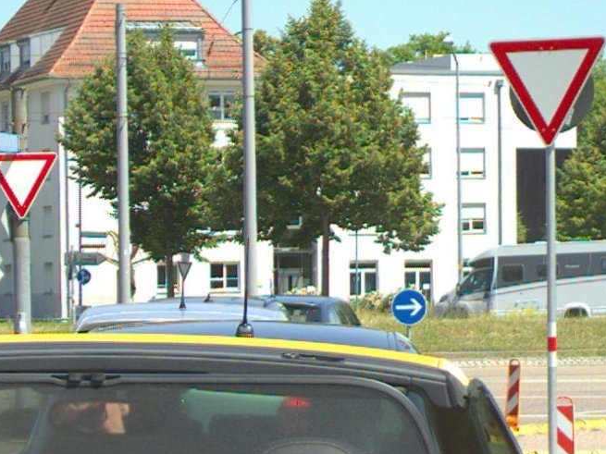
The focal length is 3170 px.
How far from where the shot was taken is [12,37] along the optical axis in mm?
25667

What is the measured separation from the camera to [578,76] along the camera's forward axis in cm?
2156

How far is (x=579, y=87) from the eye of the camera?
2155 centimetres

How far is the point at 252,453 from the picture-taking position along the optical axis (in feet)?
15.3

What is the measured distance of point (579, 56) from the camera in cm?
2155
